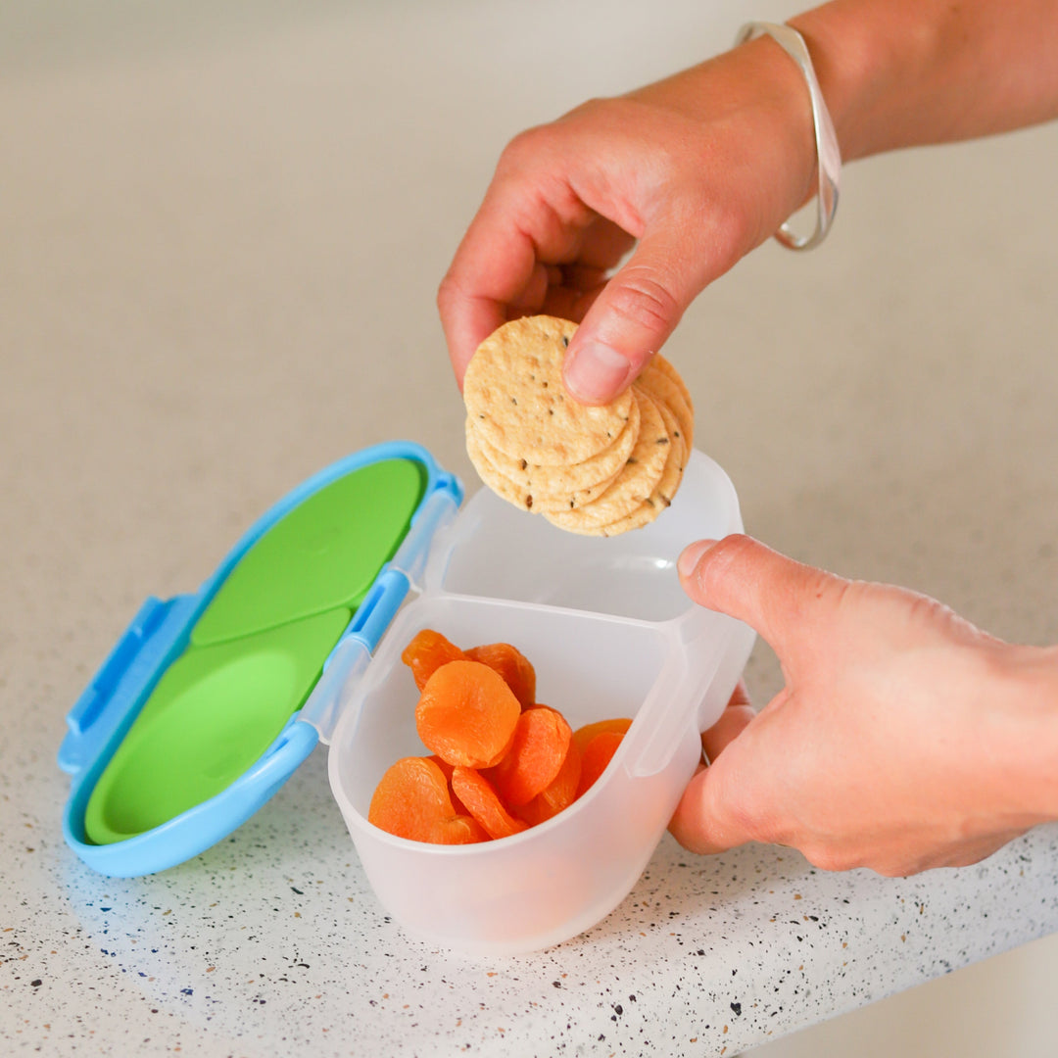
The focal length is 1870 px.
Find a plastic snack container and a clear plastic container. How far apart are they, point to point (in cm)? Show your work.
Plastic snack container: pixel (356, 691), depth: about 50.9 cm
Clear plastic container: pixel (582, 672), depth: about 53.8 cm
Difference across the image: about 6.3 cm
Depth difference = 53.8 - 50.9 = 2.9 cm
Straight-line distance = sqrt(difference across the image^2 + depth difference^2) = sqrt(6.3^2 + 2.9^2) = 6.9 cm
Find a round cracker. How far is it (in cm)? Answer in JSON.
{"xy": [536, 397], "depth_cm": 51.7}
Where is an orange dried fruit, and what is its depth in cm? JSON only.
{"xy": [466, 714], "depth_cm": 48.2}
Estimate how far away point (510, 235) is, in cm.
57.6
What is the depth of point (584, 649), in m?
0.533
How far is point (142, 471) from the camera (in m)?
0.726
